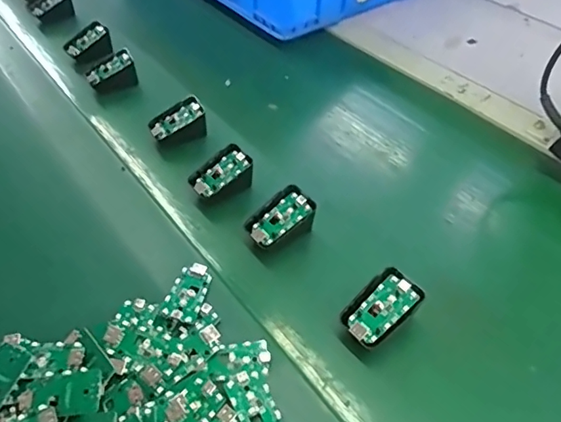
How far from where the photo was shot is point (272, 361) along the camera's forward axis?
414 mm

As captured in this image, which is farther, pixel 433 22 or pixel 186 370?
pixel 433 22

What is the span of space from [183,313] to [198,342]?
0.030 meters

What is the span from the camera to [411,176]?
23.09 inches

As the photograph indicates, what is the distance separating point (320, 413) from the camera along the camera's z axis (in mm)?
388

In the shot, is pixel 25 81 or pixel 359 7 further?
pixel 359 7

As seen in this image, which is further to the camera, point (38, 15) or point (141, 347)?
point (38, 15)

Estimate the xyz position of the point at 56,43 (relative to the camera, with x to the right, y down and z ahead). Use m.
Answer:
(-0.385, -0.288, 0.846)

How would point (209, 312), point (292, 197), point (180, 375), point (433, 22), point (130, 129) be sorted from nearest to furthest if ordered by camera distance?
1. point (180, 375)
2. point (209, 312)
3. point (292, 197)
4. point (130, 129)
5. point (433, 22)

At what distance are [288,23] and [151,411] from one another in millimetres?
590

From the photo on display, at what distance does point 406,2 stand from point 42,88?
24.00 inches

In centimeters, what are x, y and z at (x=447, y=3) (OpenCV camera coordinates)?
(28.8, -35.8, 86.9)

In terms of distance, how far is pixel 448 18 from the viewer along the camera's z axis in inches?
32.67

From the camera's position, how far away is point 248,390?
1.296 ft

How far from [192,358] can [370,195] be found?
278mm

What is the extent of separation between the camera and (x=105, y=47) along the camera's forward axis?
76.4cm

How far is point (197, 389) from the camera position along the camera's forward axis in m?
0.398

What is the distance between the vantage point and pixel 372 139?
625mm

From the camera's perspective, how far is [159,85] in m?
0.685

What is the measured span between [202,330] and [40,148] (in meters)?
0.363

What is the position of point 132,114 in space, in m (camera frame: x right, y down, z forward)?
(-0.202, -0.132, 0.676)

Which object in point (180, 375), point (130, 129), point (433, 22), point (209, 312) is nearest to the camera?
point (180, 375)

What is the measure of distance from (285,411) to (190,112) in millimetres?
370
